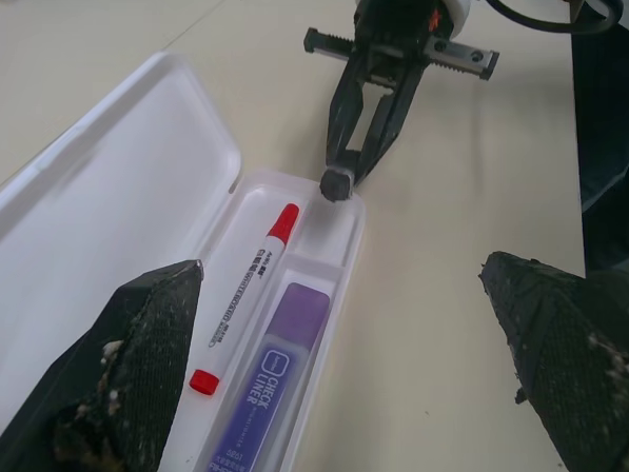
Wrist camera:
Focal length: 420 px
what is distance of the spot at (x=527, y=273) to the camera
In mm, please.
roughly 84 mm
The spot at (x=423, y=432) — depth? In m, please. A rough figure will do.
roughly 0.21 m
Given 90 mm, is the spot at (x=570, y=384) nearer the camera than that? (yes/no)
yes
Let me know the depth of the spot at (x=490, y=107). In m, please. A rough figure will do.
roughly 0.37 m
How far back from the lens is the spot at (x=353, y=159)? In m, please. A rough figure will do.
roughly 0.24 m
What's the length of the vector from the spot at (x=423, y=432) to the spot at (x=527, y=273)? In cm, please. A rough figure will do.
roughly 15 cm
